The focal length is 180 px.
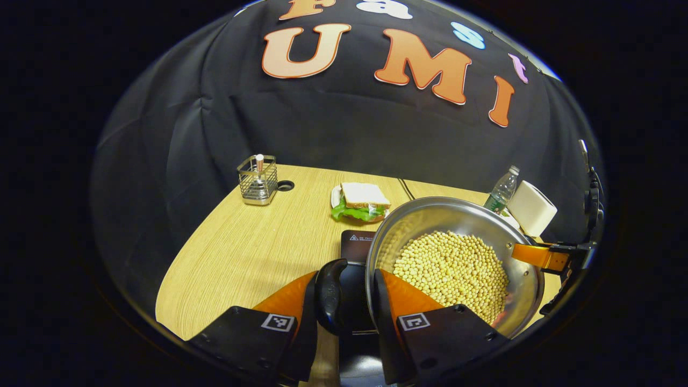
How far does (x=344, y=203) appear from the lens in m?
0.384

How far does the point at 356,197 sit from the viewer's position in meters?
0.381

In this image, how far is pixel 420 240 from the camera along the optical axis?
19.0 cm

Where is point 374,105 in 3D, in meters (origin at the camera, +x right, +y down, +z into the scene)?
(0.095, -0.329, 0.483)

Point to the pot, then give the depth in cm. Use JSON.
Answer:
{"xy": [457, 263], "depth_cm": 15.7}

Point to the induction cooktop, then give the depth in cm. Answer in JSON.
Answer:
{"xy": [356, 244], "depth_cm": 25.5}

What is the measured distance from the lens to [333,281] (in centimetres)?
10.7

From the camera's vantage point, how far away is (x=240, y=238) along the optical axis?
0.933 feet

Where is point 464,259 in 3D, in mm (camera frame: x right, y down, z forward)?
(148, 91, 160)

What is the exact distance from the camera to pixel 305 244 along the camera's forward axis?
30.3cm

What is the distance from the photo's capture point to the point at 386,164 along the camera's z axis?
2.010 ft

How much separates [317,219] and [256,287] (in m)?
0.207

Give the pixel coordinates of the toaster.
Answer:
(532, 208)

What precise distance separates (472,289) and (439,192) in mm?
443

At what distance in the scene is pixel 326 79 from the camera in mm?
436

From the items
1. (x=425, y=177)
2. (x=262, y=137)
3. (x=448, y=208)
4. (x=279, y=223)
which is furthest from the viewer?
(x=425, y=177)

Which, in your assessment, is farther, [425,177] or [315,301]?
[425,177]

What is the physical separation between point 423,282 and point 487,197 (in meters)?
0.668

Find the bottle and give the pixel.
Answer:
[501, 189]

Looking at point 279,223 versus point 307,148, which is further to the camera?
point 307,148

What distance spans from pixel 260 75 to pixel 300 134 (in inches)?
12.66
